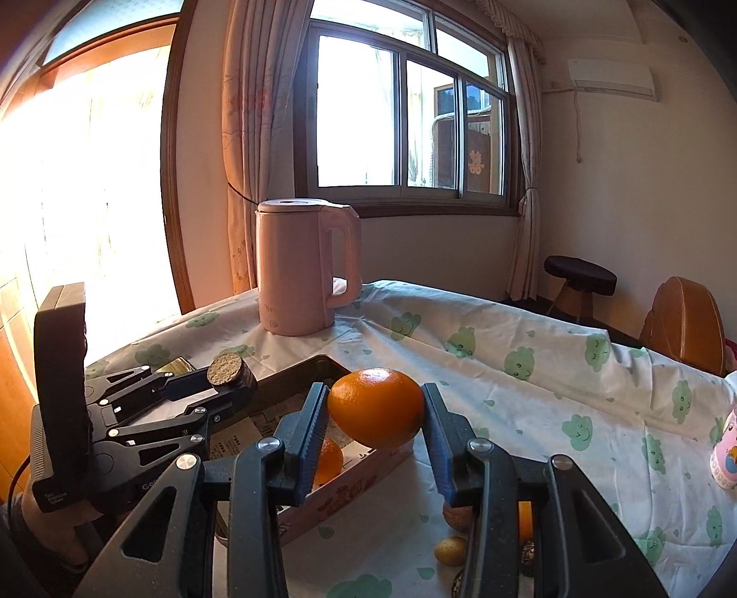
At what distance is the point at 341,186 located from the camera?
1.229 m

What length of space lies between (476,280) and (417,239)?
698 mm

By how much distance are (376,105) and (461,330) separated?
1375 mm

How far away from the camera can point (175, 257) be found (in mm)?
888

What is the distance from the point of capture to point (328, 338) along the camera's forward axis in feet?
1.492

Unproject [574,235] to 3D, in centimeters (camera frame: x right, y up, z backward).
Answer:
(171.8, 69.0, -187.8)

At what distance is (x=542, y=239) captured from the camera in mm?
2127

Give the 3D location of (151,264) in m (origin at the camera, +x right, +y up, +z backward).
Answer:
(-0.872, 0.207, -0.855)

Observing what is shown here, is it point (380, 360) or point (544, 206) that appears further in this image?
point (544, 206)

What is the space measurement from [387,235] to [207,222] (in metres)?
0.867

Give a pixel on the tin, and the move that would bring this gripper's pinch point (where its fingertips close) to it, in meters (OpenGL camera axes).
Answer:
(343,479), offset (-0.022, -0.085, -0.057)

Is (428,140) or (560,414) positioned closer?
(560,414)

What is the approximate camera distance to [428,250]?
1.592 meters

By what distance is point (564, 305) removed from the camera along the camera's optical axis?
1722mm

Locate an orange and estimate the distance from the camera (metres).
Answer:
(376, 409), 0.098 metres

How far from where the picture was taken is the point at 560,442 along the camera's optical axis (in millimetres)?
240

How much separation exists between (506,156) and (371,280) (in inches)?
61.30

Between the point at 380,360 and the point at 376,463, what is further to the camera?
the point at 380,360

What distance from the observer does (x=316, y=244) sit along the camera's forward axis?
1.377ft
